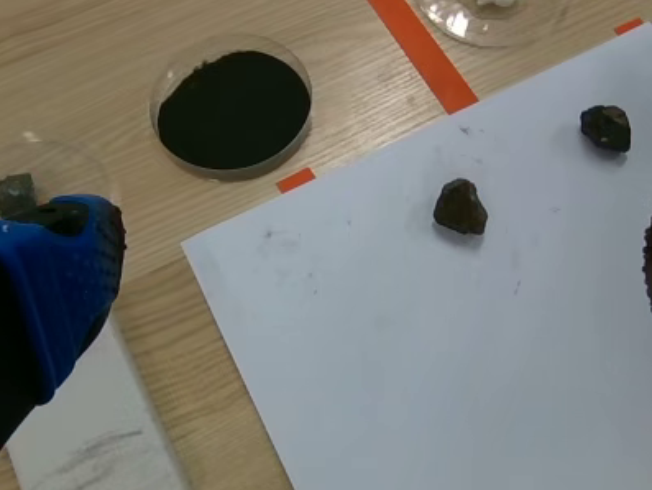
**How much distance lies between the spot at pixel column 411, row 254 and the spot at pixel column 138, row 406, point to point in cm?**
14.6 centimeters

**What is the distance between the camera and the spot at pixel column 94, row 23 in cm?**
38.6 centimeters

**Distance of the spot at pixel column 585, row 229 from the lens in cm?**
32.6 centimeters

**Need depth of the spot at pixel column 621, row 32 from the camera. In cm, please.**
37.3 centimeters

